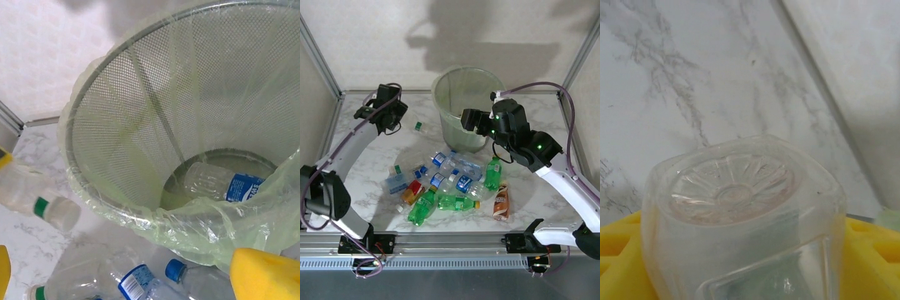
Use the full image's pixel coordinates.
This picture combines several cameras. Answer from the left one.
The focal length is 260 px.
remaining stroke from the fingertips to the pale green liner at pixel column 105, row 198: 4.3 inches
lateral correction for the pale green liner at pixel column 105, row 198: left: 0.5 inches
